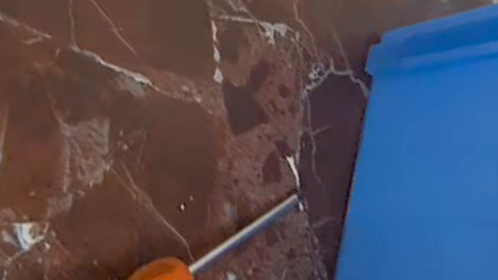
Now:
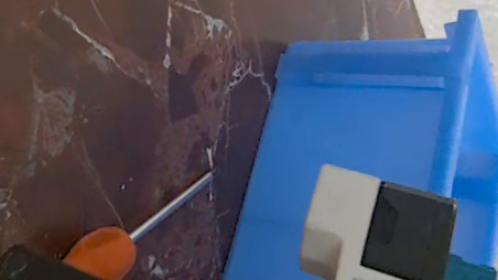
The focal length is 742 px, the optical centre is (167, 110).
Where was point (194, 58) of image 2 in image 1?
[254, 68]
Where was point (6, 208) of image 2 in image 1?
[43, 241]
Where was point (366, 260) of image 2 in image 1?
moved
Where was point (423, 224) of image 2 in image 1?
moved
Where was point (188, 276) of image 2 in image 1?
out of view
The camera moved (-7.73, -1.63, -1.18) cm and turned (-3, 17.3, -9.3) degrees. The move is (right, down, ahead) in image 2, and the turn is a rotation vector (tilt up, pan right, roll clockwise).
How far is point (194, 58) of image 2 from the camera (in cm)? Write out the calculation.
Match in image 1: (254, 68)
Lens distortion: small
Without the rotation = (254, 68) rotated by (3, -17.3, 9.3) degrees = (38, 25)
Disparity in x = 38 − 194 = -156 px
Pixels from centre = 38 − 167 = -129 px
Depth = (focal length × move right − pixels from centre × move ahead) / disparity = (742 × (-7.73) − (-129) × (-1.18)) / (-156) = (-5735.66 − 152.22) / (-156) = -5887.88 / (-156) = 37.7 cm
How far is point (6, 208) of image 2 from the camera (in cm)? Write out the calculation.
Match in image 1: (43, 241)
Lens distortion: small, but non-square pixels can throw off triangulation
Depth by eye ≈ 27.3 cm
